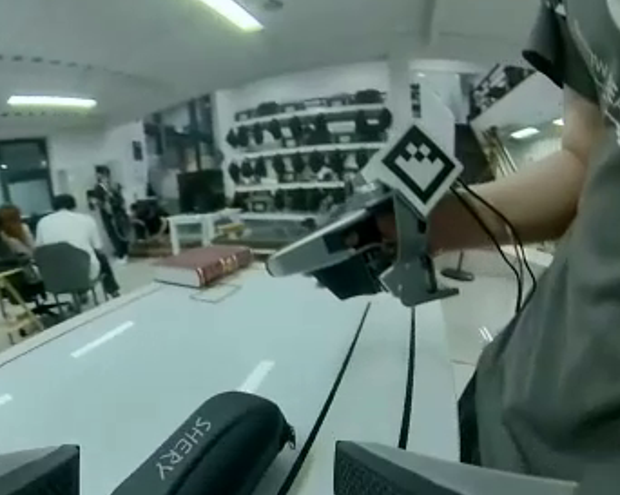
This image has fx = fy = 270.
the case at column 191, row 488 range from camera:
0.3 ft.
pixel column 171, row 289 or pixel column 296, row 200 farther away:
Pixel column 296, row 200.
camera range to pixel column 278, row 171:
11.1 ft.
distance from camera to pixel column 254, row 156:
11.5 ft.
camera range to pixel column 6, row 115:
8.4 ft.
